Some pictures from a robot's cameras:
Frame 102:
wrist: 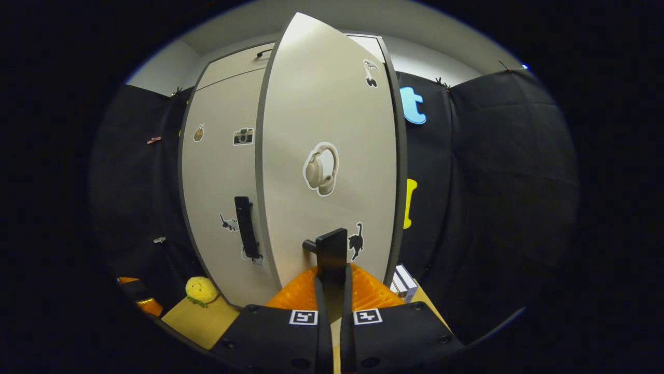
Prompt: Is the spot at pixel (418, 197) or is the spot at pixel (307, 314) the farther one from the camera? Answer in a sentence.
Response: I'd go with the spot at pixel (418, 197).

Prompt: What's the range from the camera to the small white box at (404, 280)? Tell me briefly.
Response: Maybe 15.4 inches.

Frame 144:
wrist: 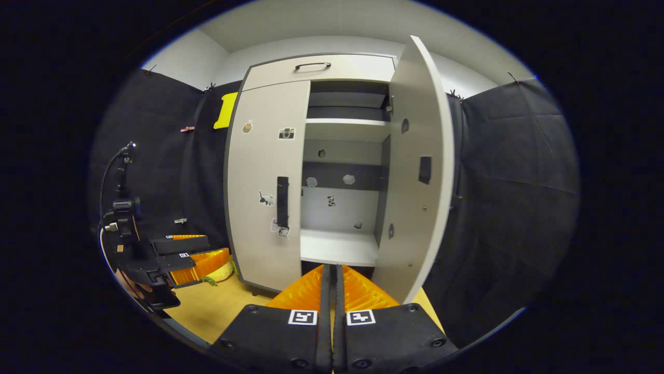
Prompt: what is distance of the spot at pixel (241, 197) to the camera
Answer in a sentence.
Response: Its depth is about 17.9 inches.

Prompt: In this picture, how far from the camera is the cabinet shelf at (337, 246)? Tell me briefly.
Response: About 21.7 inches from the camera.

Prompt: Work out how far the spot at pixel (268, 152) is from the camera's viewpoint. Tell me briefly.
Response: 17.1 inches or so.

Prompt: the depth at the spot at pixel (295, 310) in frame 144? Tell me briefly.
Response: Looks like 2.4 inches.

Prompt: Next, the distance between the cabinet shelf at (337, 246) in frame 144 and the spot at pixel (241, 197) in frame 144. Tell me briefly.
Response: Close to 14.5 inches.

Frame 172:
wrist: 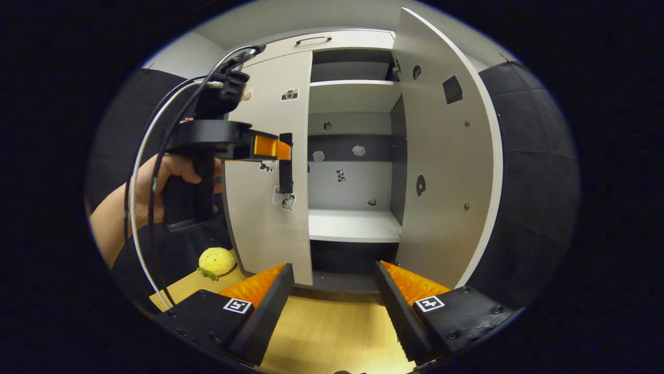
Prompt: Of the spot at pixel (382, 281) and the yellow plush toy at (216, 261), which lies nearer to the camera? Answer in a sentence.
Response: The spot at pixel (382, 281) is in front.

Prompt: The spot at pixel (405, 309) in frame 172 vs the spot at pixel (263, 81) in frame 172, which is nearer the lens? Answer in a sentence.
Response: The spot at pixel (405, 309) in frame 172 is the nearer one.

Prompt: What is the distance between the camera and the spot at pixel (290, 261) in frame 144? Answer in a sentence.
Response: The camera is 18.1 inches from the spot at pixel (290, 261) in frame 144.

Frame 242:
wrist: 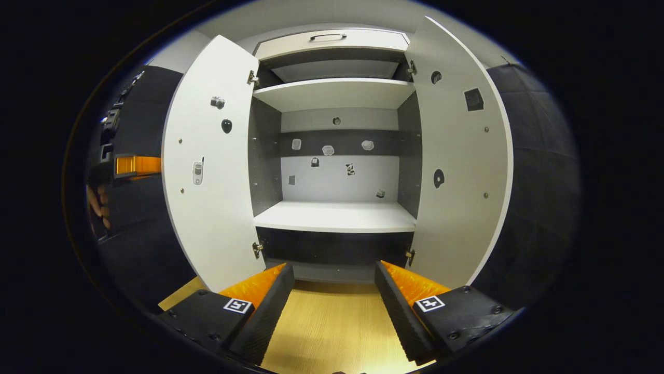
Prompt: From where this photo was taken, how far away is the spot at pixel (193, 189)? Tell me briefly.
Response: About 9.4 inches from the camera.

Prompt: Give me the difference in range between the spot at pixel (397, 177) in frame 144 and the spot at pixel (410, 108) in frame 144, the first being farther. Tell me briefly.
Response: Close to 3.9 inches.

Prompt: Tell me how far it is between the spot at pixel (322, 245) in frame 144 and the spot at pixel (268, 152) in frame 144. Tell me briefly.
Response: Approximately 15.4 inches.

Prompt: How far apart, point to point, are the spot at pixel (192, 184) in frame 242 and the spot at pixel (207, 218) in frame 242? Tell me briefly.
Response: ~3.5 inches

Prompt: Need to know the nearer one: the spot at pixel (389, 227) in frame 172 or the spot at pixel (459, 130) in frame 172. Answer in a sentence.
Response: I'd say the spot at pixel (459, 130) in frame 172.

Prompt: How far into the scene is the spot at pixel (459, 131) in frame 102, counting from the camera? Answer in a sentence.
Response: It's about 26.5 inches away.

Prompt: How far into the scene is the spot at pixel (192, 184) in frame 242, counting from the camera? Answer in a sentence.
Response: I'd say 9.3 inches.

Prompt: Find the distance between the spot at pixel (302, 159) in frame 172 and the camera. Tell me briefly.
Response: Approximately 14.1 inches.

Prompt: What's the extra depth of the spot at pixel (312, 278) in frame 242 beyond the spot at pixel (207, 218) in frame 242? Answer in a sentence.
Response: I'd say 6.7 inches.

